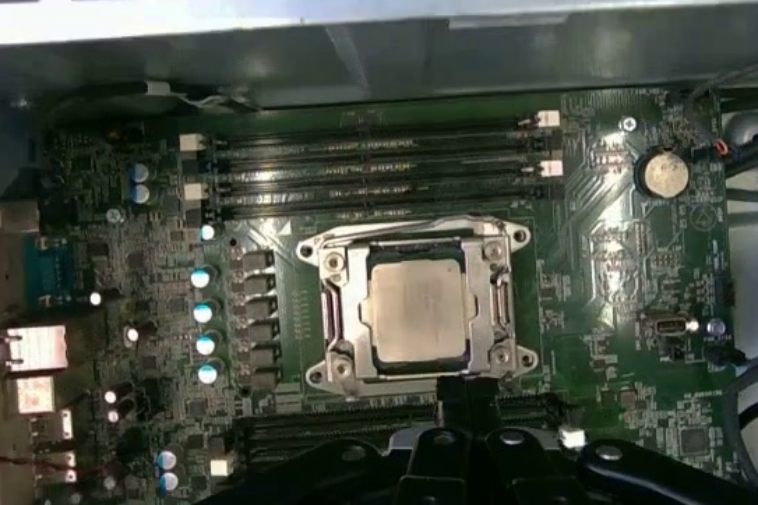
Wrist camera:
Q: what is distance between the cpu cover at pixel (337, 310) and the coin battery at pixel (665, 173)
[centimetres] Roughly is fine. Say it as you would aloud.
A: Sixteen centimetres
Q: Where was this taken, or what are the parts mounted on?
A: a green circuit board inside a metal computer case
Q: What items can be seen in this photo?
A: motherboard, processor, memory slots, coin battery, capacitors, cables, black gripper
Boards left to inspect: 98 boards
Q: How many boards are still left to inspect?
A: 98 boards
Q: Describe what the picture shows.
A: A black robot gripper reaches over a green computer motherboard with a processor held in a metal frame.
